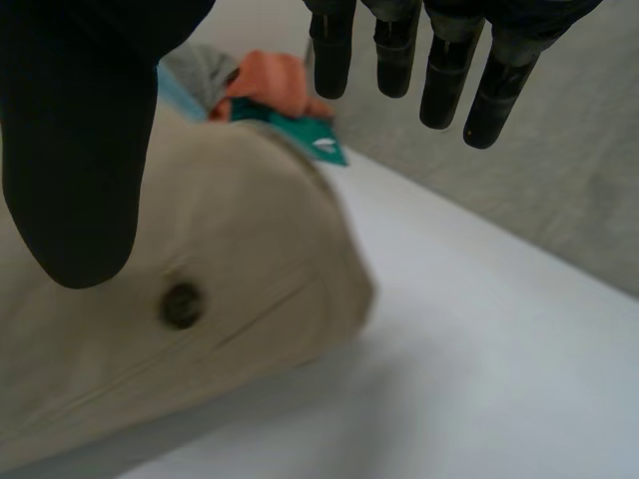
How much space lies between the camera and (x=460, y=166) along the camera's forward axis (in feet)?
2.082

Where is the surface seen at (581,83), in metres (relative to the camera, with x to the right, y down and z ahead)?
(0.344, -0.199, 0.505)

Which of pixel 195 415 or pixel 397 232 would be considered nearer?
pixel 195 415

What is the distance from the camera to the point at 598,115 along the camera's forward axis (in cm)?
49.7

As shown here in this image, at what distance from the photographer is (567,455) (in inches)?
8.98

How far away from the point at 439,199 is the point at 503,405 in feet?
1.454

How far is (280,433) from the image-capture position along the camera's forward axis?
0.192 meters

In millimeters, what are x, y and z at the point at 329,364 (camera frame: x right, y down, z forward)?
(9, 79, 242)

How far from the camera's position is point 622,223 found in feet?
1.624

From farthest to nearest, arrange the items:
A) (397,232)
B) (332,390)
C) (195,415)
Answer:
(397,232) > (332,390) > (195,415)

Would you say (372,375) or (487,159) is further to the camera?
(487,159)

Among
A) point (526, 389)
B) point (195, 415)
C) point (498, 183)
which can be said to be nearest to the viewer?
point (195, 415)

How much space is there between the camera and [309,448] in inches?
7.44

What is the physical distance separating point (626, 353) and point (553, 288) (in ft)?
0.333

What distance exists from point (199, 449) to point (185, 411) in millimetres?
21

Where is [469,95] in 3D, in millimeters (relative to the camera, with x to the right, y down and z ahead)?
(238, -219, 606)

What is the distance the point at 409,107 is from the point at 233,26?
349 mm

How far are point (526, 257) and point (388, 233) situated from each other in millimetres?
206

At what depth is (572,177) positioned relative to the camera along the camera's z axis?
1.728 feet

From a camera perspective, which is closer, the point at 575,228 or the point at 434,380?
the point at 434,380

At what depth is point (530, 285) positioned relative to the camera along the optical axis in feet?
1.423

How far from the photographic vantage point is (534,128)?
0.551 meters

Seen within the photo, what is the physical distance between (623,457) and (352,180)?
0.447 meters
